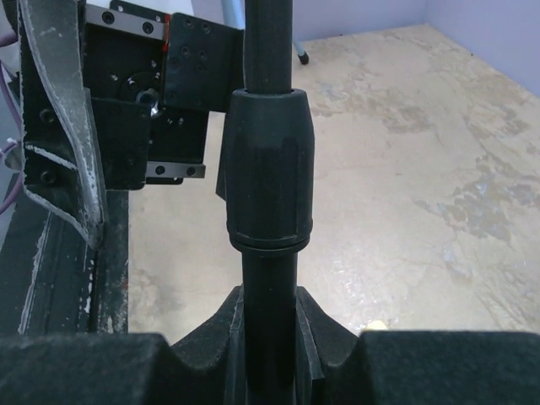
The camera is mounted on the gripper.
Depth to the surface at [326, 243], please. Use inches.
About 17.1 inches
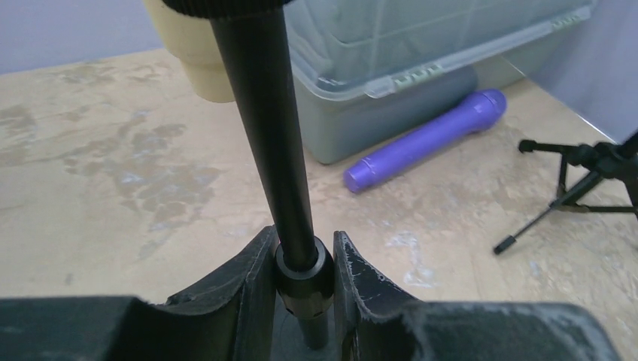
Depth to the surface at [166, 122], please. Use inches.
About 15.2 inches
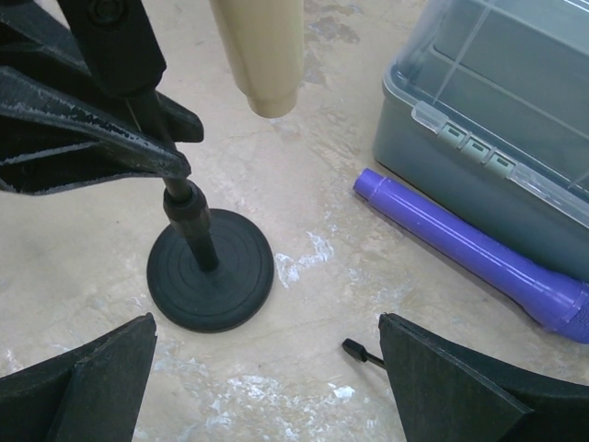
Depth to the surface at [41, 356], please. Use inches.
About 12.2 inches
